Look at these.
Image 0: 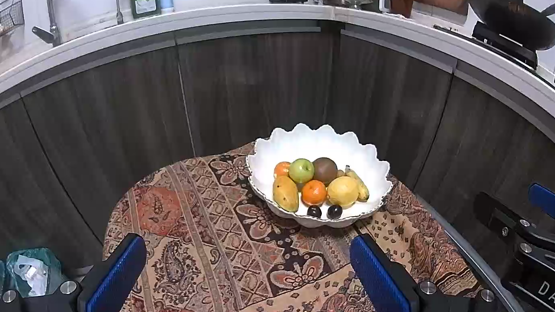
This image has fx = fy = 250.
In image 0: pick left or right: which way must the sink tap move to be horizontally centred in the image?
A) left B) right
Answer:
B
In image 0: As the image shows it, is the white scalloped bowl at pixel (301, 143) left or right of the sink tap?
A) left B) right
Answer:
B
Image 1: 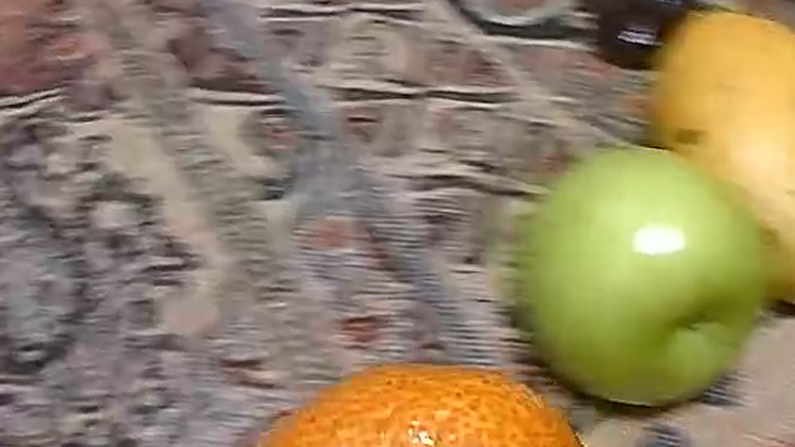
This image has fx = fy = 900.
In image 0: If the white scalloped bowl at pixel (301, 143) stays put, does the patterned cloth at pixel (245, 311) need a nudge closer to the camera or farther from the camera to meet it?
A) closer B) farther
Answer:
B
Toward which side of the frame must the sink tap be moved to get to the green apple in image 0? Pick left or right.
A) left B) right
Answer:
B
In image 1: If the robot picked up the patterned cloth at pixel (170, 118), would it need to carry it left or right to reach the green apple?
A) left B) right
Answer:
B
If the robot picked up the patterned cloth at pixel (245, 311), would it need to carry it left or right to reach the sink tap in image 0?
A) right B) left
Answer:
B
